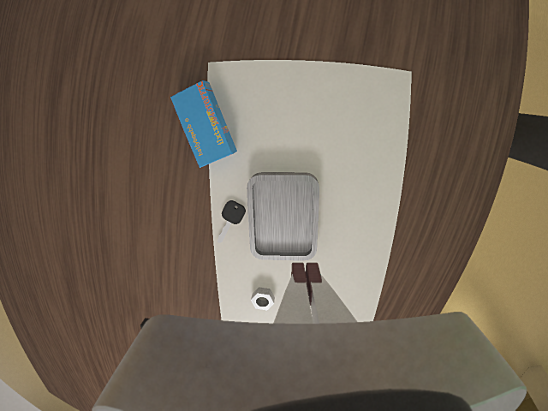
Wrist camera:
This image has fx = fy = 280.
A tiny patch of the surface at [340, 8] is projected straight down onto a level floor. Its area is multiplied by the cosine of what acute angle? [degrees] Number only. 0
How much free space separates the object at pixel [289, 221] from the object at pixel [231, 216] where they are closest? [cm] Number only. 0.5
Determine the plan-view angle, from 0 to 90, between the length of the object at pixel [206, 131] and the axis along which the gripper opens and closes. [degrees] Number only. 68
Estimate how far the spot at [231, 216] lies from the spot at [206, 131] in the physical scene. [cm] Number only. 9.9
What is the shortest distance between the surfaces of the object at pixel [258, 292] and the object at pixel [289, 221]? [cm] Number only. 4.9
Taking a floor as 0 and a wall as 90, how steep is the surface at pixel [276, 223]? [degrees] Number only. 0
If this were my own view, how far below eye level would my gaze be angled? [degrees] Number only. 70
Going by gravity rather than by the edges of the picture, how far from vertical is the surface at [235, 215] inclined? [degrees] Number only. 90
